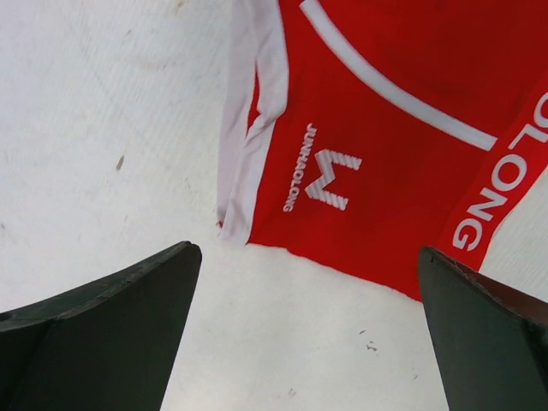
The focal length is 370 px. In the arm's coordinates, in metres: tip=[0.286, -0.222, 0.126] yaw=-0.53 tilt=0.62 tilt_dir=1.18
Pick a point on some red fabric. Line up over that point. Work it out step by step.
Red fabric: pixel (479, 55)
Going straight down, the gripper lands at: (329, 190)
Offset right in the image ≈ 0.089 m
Offset up in the image ≈ 0.087 m
Image right, in the arm's axes = (cos(yaw), sin(yaw)) = (cos(-0.53), sin(-0.53)) = (0.863, -0.506)
Image up, in the arm's axes = (-sin(yaw), cos(yaw)) = (0.506, 0.863)
Move = offset right × image right + offset up × image up = 0.089 × (0.863, -0.506) + 0.087 × (0.506, 0.863) = (0.121, 0.030) m
Target = tip + move = (0.286, -0.222) + (0.121, 0.030) = (0.407, -0.192) m
Distance to move = √(0.121² + 0.030²) = 0.125 m
Already lined up (within 0.02 m)? 0.125 ≥ 0.02, so no
